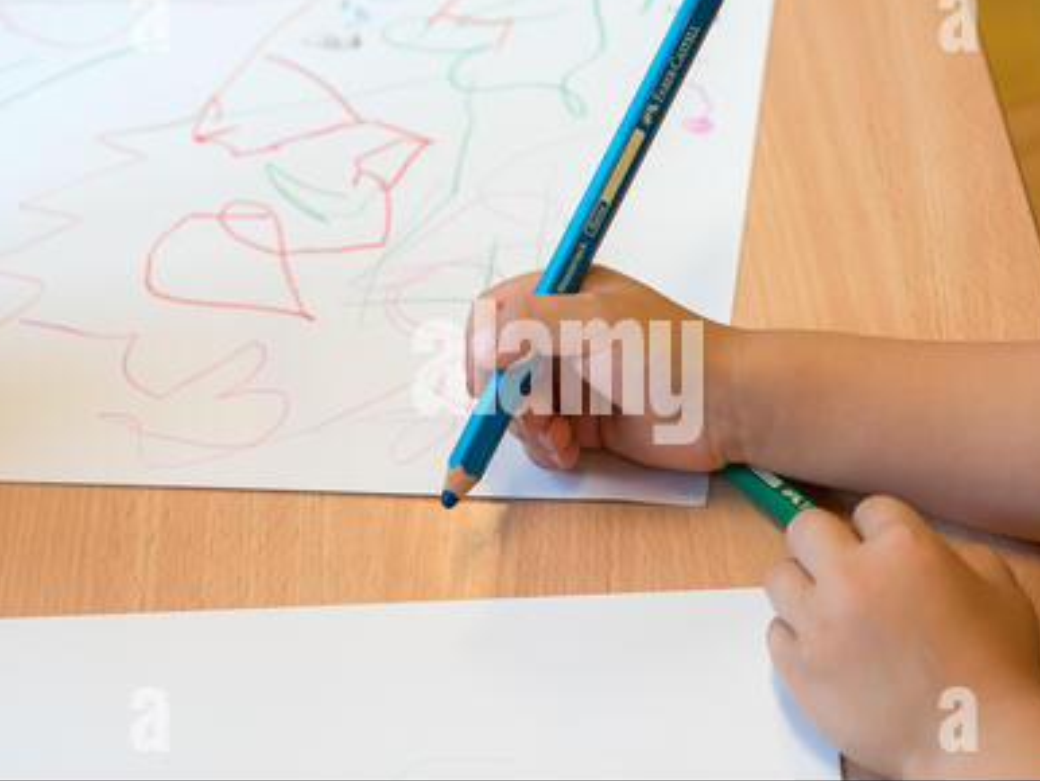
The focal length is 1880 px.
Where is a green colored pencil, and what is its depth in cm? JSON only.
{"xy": [769, 491], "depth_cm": 57.1}
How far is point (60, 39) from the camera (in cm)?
69.7
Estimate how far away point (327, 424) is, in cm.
59.1
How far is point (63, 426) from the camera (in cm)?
59.7
